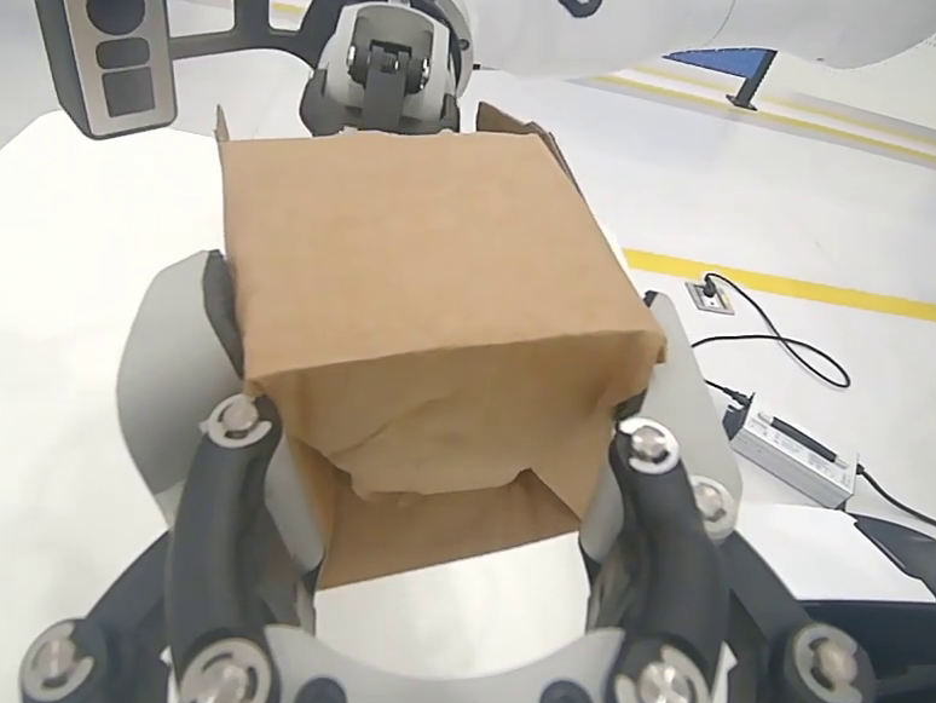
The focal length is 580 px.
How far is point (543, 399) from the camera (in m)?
0.10
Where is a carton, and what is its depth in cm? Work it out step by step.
Position in the image: (423, 255)
Edges: (244, 360), (626, 276)
Size in pixels = √((626 - 244)² + (360 - 276)²) = 391 px
Actual size ≈ 6.7 cm
Distance = focal length × actual size / size in pixels = 580 × 6.7 / 391 = 9.9 cm
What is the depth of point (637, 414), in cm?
9.7
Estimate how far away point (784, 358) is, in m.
1.58
